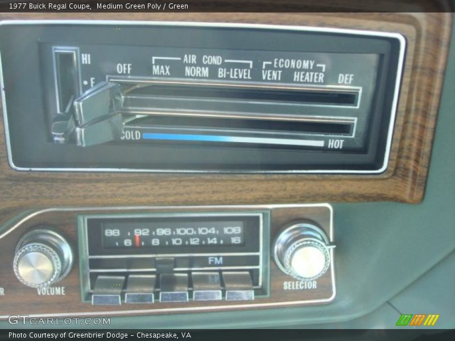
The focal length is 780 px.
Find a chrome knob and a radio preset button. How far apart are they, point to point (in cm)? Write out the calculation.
Chrome knob: pixel (302, 251), depth ≈ 41.4 cm
Radio preset button: pixel (108, 290), depth ≈ 42.2 cm
Gap in the image plane ≈ 10.7 cm
Depth gap = 42.2 - 41.4 = 0.8 cm
Distance = √(gap in the image plane² + depth gap²) = √(10.7² + 0.8²) = 10.7 cm
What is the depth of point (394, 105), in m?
0.39
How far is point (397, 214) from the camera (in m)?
0.43
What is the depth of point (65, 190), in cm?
40.1
